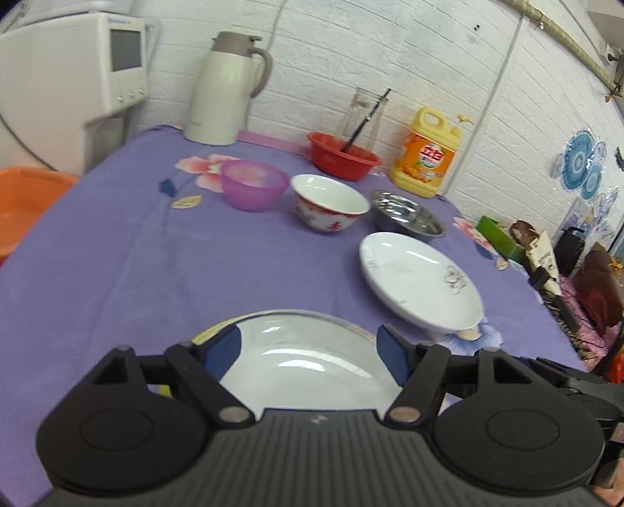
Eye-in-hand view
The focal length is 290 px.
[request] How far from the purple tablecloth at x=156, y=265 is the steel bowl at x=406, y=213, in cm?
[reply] about 41.9 centimeters
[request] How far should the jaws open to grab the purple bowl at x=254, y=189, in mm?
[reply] about 89 millimeters
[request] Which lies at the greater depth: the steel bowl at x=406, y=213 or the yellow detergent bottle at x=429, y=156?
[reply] the yellow detergent bottle
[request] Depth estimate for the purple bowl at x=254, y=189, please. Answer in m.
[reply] about 0.356 meters
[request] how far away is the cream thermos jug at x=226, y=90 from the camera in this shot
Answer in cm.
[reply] about 50.6 centimeters
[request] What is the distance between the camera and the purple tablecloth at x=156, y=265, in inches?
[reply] about 9.8 inches
